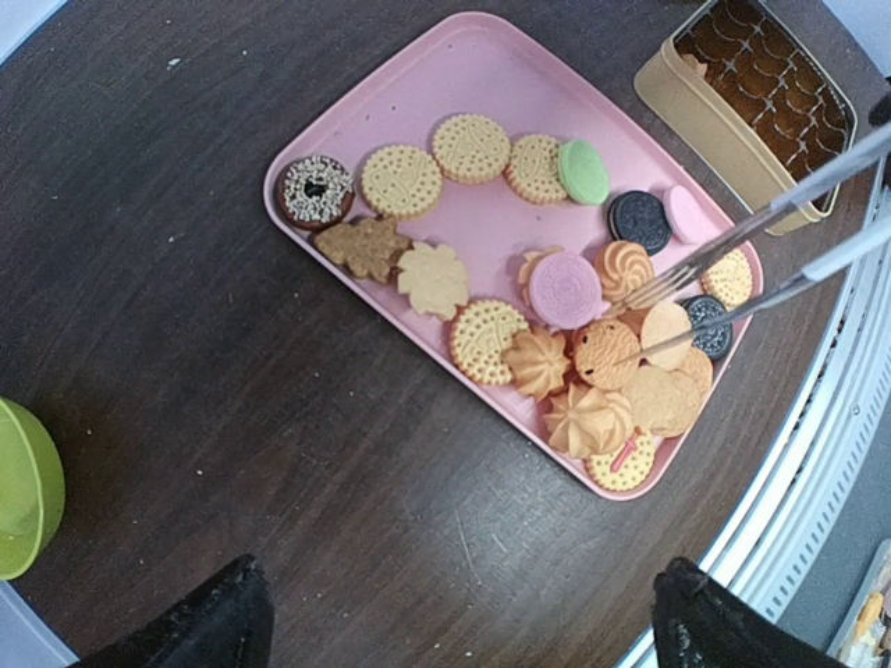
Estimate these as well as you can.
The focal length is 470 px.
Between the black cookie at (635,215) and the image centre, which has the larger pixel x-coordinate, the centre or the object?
The object.
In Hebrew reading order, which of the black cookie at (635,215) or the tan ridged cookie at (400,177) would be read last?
The tan ridged cookie.
